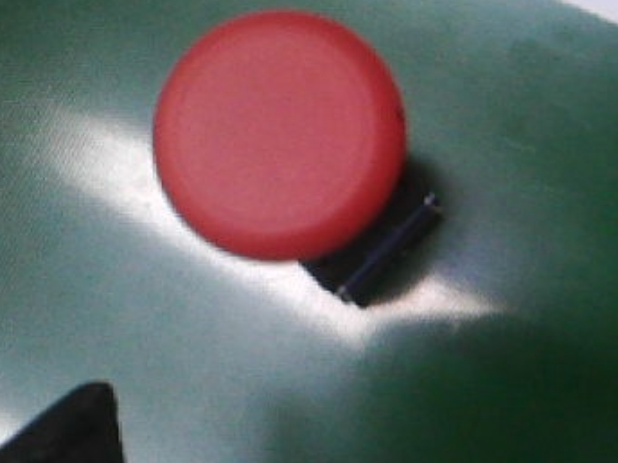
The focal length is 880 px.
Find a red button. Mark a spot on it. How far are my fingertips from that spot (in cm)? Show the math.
Where the fingertips would meet: at (437, 442), depth ≈ 11.7 cm
Red button: at (279, 126), depth ≈ 12.5 cm
Ahead = object depth - fingertip depth = 12.5 - 11.7 = 0.8 cm
Right of the fingertips ≈ -2.2 cm
Down from the fingertips ≈ -4.2 cm
Distance = √(ahead² + right² + down²) = √(0.8² + (-2.2)² + (-4.2)²) = 4.8 cm
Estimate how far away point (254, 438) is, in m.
0.194
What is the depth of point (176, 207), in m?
0.126
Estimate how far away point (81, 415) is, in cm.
10.1
